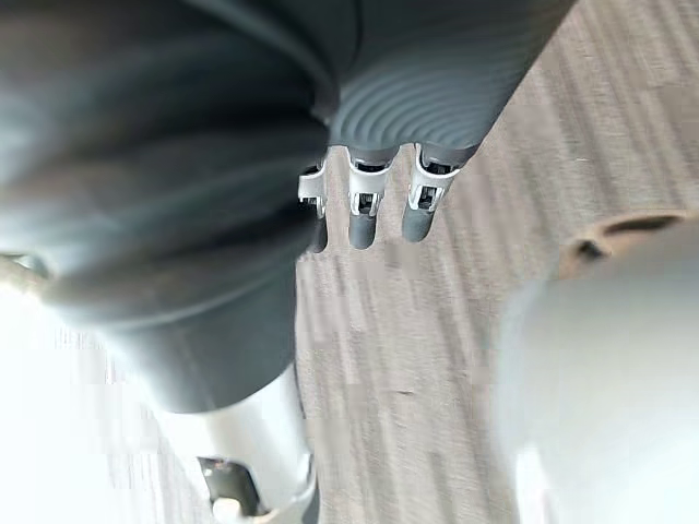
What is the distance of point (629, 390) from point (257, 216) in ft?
0.455

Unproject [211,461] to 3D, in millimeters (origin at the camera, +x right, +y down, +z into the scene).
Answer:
(-32, 46, 81)

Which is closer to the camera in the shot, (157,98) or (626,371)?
(157,98)

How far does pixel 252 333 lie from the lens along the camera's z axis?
2.84 inches

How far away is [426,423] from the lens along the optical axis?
59.5 cm

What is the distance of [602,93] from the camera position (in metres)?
0.487

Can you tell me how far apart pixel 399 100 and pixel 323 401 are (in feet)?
2.346

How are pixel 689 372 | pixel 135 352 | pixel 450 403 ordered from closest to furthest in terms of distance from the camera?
pixel 135 352
pixel 689 372
pixel 450 403

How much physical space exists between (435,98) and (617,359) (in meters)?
0.115

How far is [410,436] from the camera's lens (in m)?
0.609

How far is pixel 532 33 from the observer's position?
70mm

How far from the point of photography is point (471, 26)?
6.3cm

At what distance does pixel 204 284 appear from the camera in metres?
0.060

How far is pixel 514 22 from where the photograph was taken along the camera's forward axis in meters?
0.067

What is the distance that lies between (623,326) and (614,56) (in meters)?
0.586

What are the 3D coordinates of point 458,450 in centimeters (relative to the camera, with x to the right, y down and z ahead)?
(19.8, 29.8, 56.0)

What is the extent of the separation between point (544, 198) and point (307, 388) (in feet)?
1.943

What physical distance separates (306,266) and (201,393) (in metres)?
0.705

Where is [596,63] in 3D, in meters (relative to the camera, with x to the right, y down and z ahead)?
(0.387, -0.321, 0.494)

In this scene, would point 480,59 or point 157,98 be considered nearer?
point 157,98

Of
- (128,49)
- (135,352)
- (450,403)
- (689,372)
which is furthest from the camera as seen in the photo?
(450,403)

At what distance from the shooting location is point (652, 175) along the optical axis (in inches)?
17.66
